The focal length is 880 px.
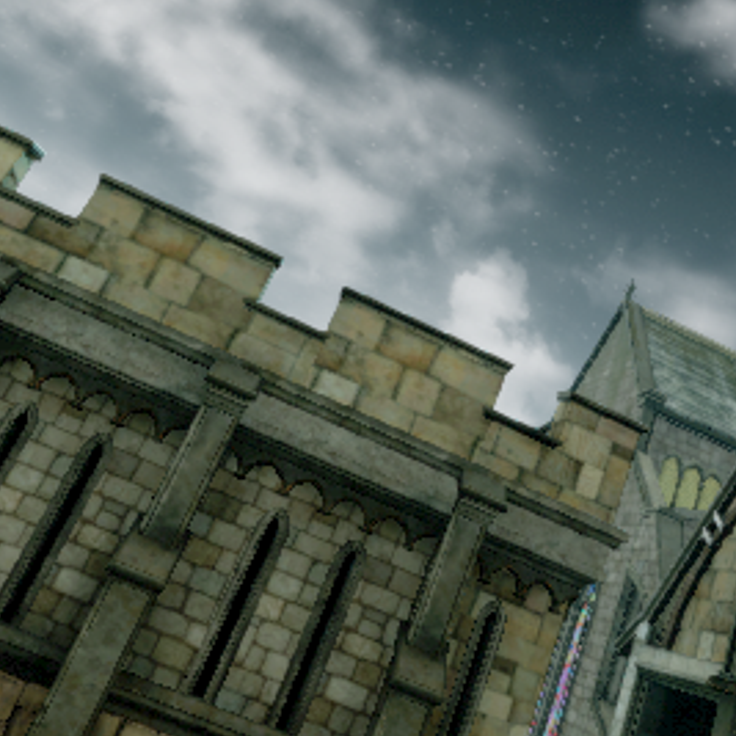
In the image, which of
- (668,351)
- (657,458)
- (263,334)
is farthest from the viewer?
(668,351)

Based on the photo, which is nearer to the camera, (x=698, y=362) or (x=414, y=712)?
(x=414, y=712)

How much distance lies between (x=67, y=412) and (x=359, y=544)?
13.1ft

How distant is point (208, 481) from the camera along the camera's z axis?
11453 mm

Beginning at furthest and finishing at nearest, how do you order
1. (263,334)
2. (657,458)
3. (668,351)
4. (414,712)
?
(668,351) → (657,458) → (263,334) → (414,712)

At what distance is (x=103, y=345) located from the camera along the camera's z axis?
455 inches

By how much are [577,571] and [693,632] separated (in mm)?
6396

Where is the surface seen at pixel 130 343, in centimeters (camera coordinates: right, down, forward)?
(-290, -40, 1163)

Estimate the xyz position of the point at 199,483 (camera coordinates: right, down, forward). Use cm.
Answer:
(-196, 132, 1145)

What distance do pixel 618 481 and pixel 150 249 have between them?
7122mm

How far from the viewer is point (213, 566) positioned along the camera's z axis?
11578 mm

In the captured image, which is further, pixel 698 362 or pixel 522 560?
pixel 698 362

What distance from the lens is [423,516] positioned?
12027 millimetres

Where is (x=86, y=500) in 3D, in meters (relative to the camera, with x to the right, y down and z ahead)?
(-3.27, 1.47, 11.45)

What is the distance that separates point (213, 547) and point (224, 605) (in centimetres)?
68

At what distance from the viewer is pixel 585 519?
1206 cm

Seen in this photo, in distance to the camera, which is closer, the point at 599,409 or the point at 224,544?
the point at 224,544

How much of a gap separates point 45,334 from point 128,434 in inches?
62.2

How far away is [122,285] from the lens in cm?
1178

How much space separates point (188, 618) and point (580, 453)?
5.43 meters

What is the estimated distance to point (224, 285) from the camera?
472 inches

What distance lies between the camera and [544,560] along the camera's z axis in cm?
1209

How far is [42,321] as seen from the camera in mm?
11505
